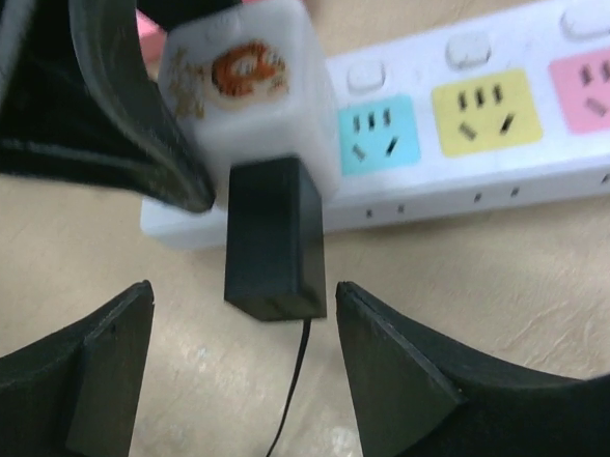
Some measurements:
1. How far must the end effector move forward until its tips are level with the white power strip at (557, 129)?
5.1cm
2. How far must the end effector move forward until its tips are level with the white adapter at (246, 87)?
4.6cm
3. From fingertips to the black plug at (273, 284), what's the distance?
2.1cm
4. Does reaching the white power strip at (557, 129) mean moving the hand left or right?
right
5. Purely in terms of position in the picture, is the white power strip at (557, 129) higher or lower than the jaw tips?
higher
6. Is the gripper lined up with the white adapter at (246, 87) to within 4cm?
no
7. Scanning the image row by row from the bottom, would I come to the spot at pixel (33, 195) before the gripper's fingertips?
no
